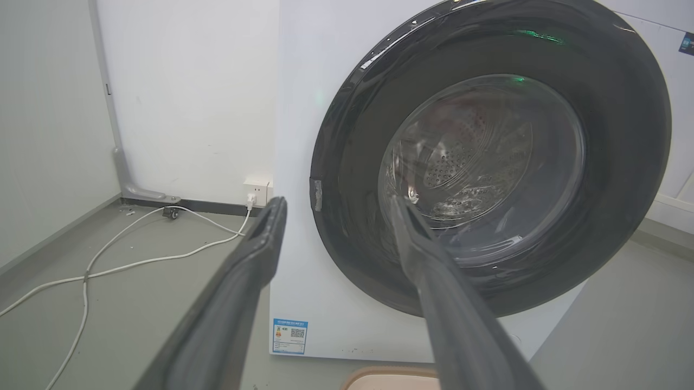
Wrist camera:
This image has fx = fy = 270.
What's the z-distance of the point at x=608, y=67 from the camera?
292 mm
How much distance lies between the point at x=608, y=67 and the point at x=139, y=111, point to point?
1221 mm
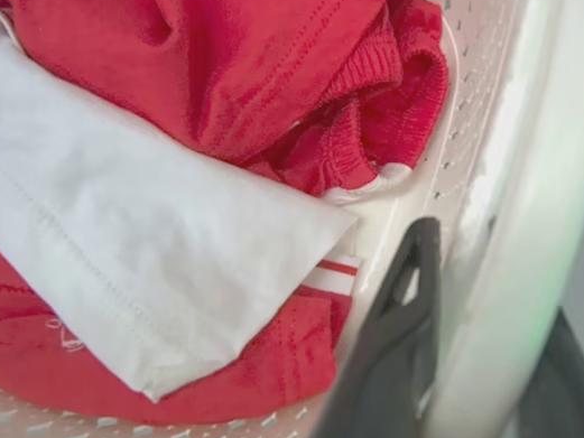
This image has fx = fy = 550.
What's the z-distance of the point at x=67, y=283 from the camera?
200 mm
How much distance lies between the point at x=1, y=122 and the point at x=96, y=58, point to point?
35 mm
